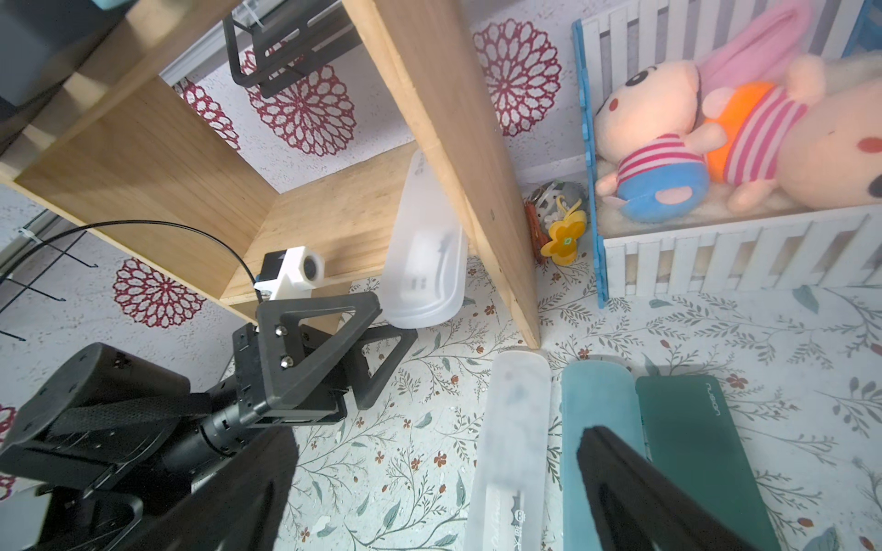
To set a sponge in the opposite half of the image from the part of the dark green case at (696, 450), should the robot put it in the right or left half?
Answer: left
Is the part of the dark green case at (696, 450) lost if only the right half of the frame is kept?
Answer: no
